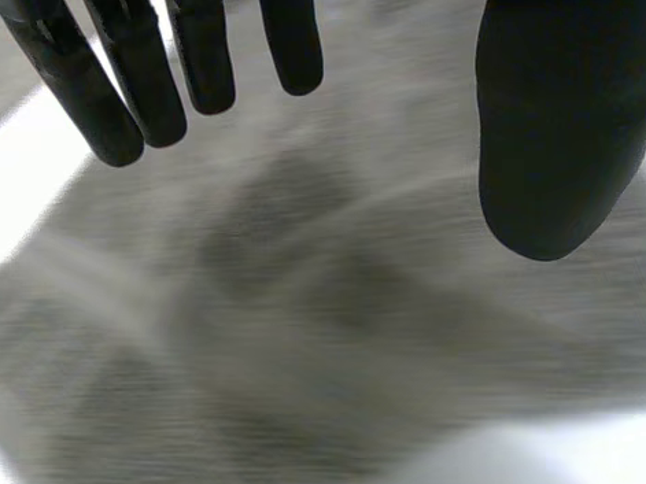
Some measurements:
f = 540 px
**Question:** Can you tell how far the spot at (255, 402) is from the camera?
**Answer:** 21 centimeters

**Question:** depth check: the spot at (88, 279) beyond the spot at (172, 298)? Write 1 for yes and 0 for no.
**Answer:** 1

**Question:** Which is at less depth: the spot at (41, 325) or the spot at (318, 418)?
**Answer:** the spot at (318, 418)

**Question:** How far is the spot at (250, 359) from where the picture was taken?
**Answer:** 22 centimeters

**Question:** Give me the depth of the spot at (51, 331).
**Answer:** 28 centimeters

